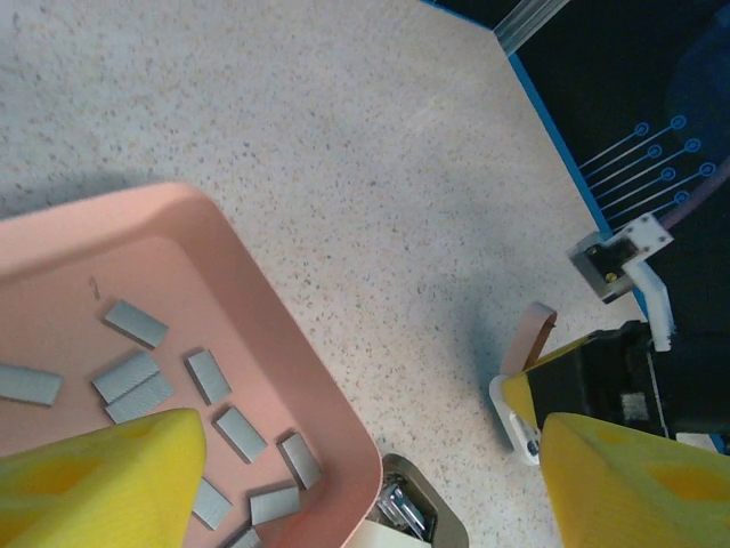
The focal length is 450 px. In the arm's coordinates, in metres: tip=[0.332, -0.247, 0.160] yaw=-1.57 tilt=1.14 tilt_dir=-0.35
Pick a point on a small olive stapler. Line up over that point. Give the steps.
Small olive stapler: at (416, 514)
Spot straight below the gripper: (174, 490)
Gap right in the picture: about 0.124 m
Gap up in the picture: about -0.005 m
Picture right, in the arm's axes = (cos(yaw), sin(yaw)) = (cos(-1.57), sin(-1.57)) = (0.001, -1.000)
Picture up, in the arm's axes = (-sin(yaw), cos(yaw)) = (1.000, 0.001)
Move = gap right * picture right + gap up * picture up = 0.124 * (0.001, -1.000) + (-0.005) * (1.000, 0.001) = (-0.005, -0.124) m
Target = tip + move = (0.332, -0.247) + (-0.005, -0.124) = (0.327, -0.371) m
Distance to move = sqrt((-0.005)^2 + (-0.124)^2) = 0.124 m
Already lined up (within 0.02 m)? 0.124 >= 0.02, so no
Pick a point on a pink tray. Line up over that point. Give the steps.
Pink tray: at (285, 343)
Spot straight below the gripper: (174, 490)
Gap right in the picture: about 0.032 m
Gap up in the picture: about 0.068 m
Picture right, in the arm's axes = (cos(yaw), sin(yaw)) = (cos(-1.57), sin(-1.57)) = (0.001, -1.000)
Picture up, in the arm's axes = (-sin(yaw), cos(yaw)) = (1.000, 0.001)
Move = gap right * picture right + gap up * picture up = 0.032 * (0.001, -1.000) + 0.068 * (1.000, 0.001) = (0.068, -0.032) m
Target = tip + move = (0.332, -0.247) + (0.068, -0.032) = (0.400, -0.279) m
Distance to move = sqrt(0.068^2 + (-0.032)^2) = 0.075 m
Already lined up (within 0.02 m)? 0.075 >= 0.02, so no
